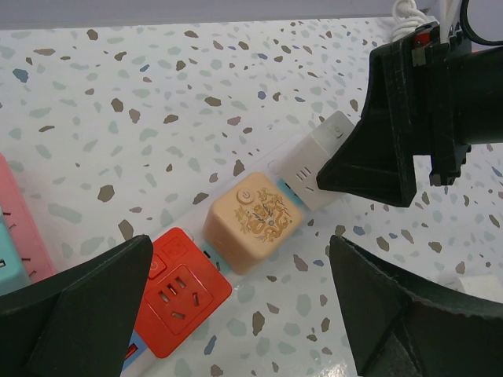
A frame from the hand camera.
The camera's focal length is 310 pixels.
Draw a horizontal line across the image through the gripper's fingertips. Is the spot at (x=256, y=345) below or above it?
below
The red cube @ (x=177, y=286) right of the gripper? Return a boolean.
false
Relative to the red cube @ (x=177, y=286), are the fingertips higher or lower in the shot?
higher
